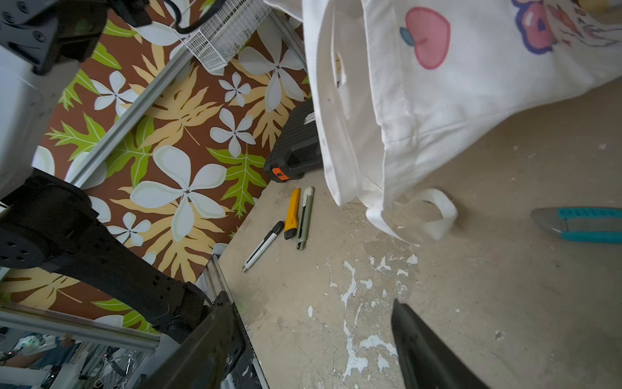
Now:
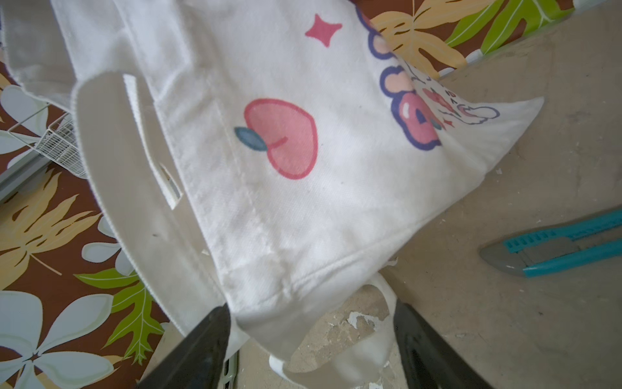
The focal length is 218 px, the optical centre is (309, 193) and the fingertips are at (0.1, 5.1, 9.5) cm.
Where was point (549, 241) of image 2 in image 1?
[603, 218]
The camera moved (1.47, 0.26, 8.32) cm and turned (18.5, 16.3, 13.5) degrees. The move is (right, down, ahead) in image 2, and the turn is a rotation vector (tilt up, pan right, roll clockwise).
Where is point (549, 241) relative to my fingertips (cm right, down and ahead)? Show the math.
In image 1: (603, 218)
Lens distortion: small
Without the rotation = (603, 218) rotated by (-18.5, -16.3, -13.5) degrees = (486, 227)
Shift in x = 486 - 549 = -63 px
Pixels from centre = 486 - 309 = 177 px
Depth = (focal length * move right - pixels from centre * move ahead) / shift = (218 * 1.47 - 177 * 8.32) / (-63) = (320.46 - 1472.64) / (-63) = -1152.18 / (-63) = 18.3 cm
Right of the camera ≈ 20.2 cm
Down from the camera ≈ 3.7 cm
Offset = (right, down, depth) - fingertips = (20.2, 3.7, 18.3) - (0.1, 5.1, 9.5) = (20.1, -1.4, 8.8) cm
Would the fingertips close on that exact spot? no
